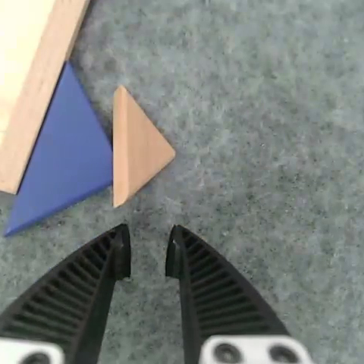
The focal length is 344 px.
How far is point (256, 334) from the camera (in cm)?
8.0
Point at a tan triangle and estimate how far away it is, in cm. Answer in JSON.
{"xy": [134, 148], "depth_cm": 12.5}
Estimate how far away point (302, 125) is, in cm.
15.2
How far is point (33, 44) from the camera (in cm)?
13.0
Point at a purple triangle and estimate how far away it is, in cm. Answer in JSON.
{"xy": [63, 155], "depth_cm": 12.7}
